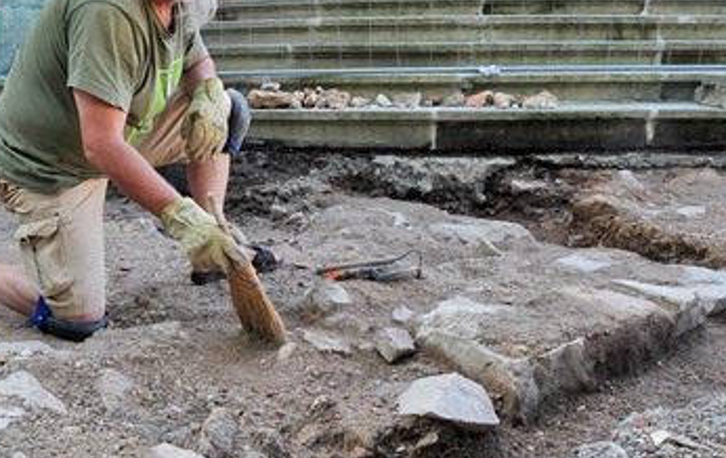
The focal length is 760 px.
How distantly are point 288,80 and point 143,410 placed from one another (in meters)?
3.47

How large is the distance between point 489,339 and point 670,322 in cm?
68

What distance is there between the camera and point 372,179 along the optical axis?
13.5 feet

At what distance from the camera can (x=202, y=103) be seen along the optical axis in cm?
274

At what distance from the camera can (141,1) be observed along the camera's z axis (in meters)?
2.21

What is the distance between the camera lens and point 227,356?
86.5 inches

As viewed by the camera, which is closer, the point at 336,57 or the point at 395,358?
the point at 395,358

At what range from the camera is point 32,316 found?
2.42 metres

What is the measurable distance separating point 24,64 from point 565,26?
4345 millimetres

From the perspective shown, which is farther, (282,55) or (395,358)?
(282,55)

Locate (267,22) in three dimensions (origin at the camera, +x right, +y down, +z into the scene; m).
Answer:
(-0.77, -1.66, 6.12)

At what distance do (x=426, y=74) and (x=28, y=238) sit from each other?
2932 mm

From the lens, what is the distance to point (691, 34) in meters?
5.83

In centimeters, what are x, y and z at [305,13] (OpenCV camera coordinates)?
(-48, -176, 626)

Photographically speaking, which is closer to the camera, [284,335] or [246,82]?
[284,335]

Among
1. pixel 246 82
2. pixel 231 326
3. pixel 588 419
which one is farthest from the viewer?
pixel 246 82

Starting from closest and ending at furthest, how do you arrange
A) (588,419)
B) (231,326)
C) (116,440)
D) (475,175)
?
(116,440)
(588,419)
(231,326)
(475,175)

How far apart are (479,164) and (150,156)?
6.14 ft

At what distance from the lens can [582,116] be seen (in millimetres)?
4227

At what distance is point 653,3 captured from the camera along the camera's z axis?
19.8 feet

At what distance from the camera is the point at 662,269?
2.85 metres

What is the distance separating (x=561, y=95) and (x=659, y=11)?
1.76 meters

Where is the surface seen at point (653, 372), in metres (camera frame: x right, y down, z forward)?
(0.87, 0.44, 2.31)
